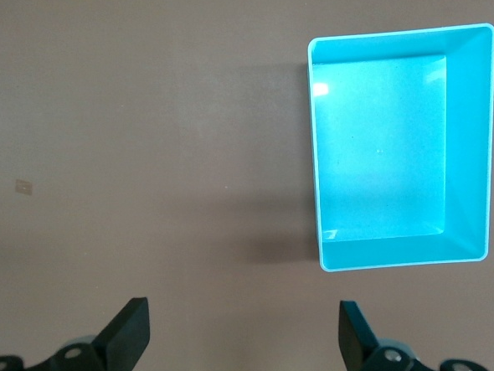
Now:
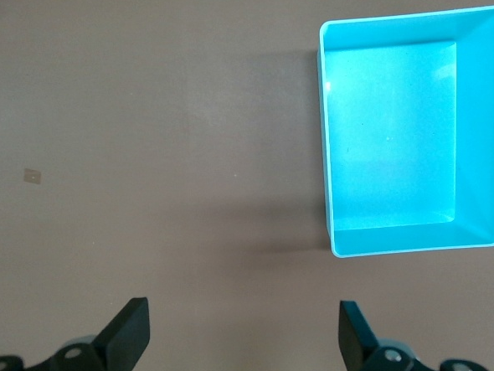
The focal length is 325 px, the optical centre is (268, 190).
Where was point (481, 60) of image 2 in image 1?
[469, 76]
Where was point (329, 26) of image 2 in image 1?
[317, 42]
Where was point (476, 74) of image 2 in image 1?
[465, 90]
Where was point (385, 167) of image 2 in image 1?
[375, 179]
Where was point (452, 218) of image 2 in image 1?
[442, 231]
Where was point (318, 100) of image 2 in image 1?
[308, 113]
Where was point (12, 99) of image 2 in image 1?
[3, 110]
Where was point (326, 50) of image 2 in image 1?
[316, 64]
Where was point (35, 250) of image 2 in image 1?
[26, 260]
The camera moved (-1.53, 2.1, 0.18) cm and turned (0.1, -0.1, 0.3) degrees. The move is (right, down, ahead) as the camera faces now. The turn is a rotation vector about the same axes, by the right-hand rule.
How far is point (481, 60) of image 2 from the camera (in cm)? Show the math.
Match in image 1: (469, 76)
Lens distortion: small
With the camera's turn undone = (469, 76) rotated by (-0.1, 0.1, -0.3) degrees = (469, 75)
Shift in y = 75 - 60 = 15 px
Pixels from centre = 75 - 190 = -115 px
Depth = (focal length × move down - pixels from centre × move ahead) / shift = (325 × 2.1 - (-115) × 0.18) / 15 = (682.5 - (-20.7)) / 15 = 703.2 / 15 = 46.9 cm
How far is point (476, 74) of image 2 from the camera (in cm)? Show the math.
Match in image 1: (465, 90)
Lens distortion: small
With the camera's turn undone = (465, 90) rotated by (-0.1, 0.1, -0.3) degrees = (465, 89)
Shift in y = 89 - 74 = 15 px
Pixels from centre = 89 - 190 = -101 px
Depth = (focal length × move down - pixels from centre × move ahead) / shift = (325 × 2.1 - (-101) × 0.18) / 15 = (682.5 - (-18.18)) / 15 = 700.68 / 15 = 46.7 cm
